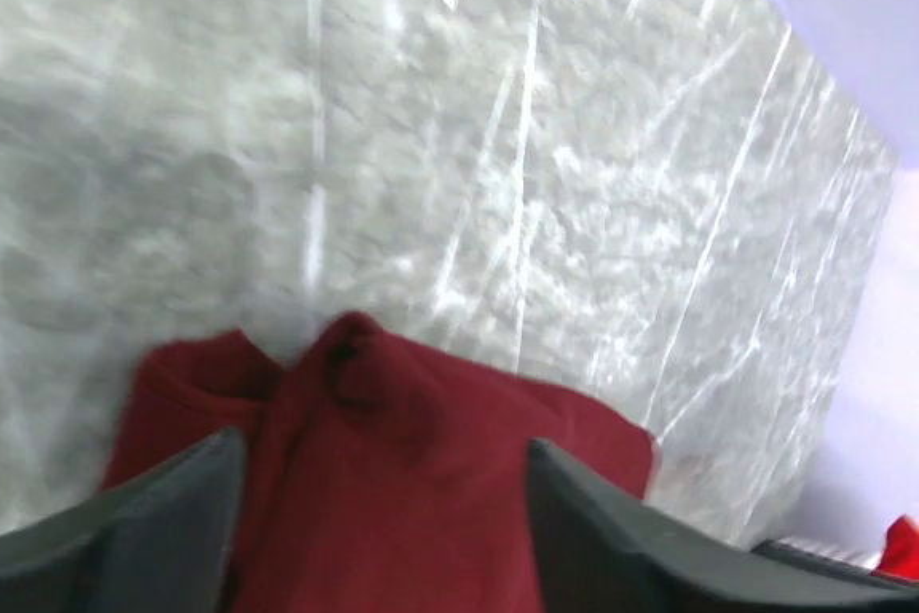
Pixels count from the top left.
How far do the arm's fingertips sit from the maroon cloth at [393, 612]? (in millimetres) Around 117 mm to the maroon cloth at [393, 612].
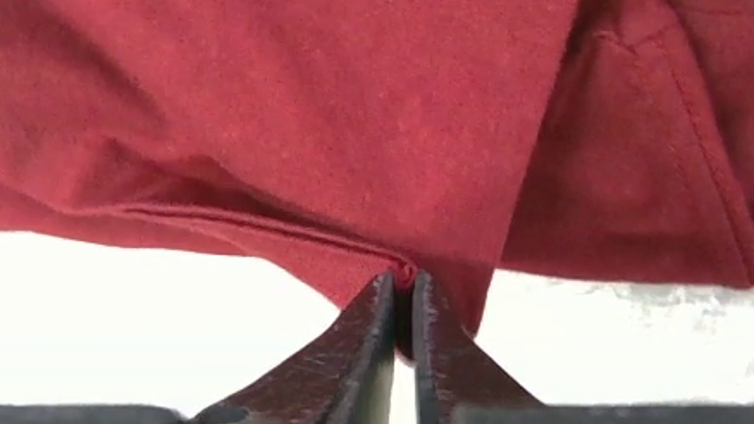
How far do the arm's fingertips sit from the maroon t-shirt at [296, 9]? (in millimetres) Around 80 mm to the maroon t-shirt at [296, 9].
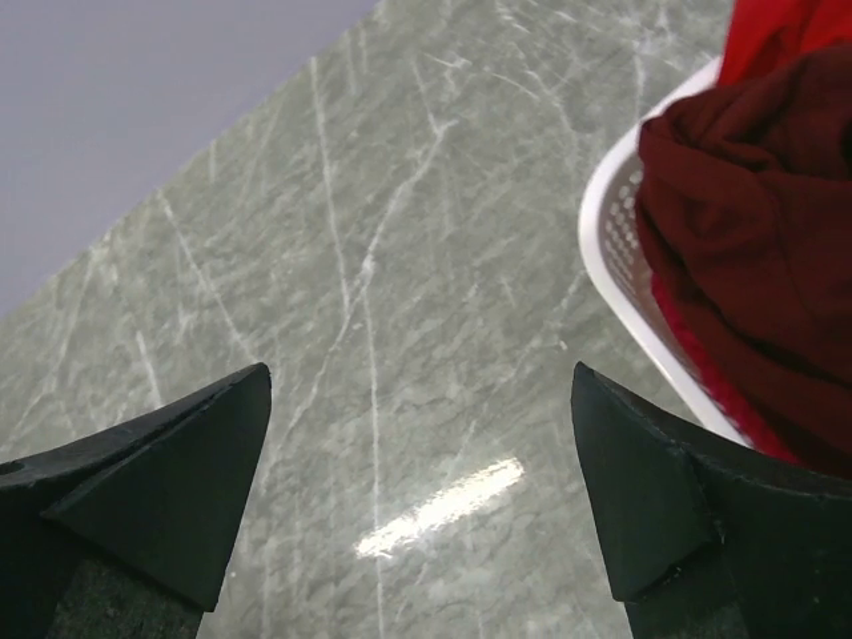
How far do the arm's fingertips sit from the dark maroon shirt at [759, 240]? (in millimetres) Around 188 mm to the dark maroon shirt at [759, 240].
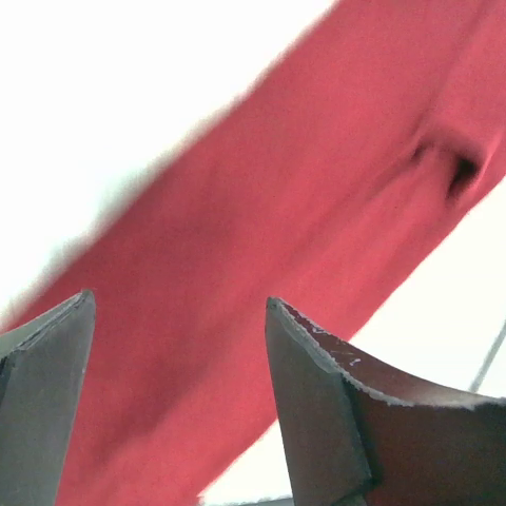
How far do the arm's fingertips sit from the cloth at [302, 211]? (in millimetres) Around 156 mm to the cloth.
